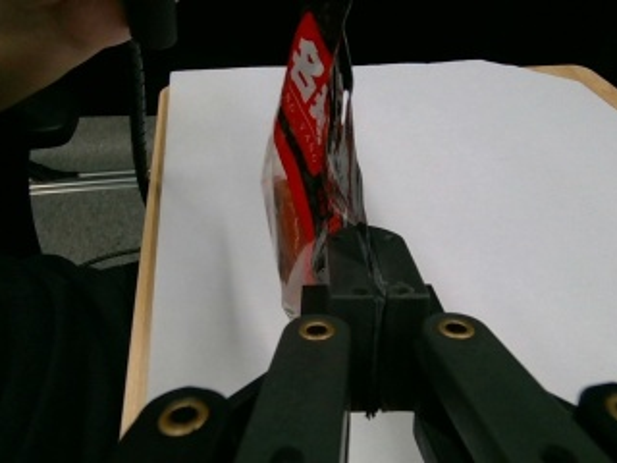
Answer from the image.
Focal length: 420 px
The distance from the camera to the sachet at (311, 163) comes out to 0.13 m.
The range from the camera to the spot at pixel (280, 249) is 0.17 m.
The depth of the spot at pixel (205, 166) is 0.38 m.
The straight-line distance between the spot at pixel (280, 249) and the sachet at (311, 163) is 0.05 m.
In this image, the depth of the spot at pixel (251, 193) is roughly 0.35 m.
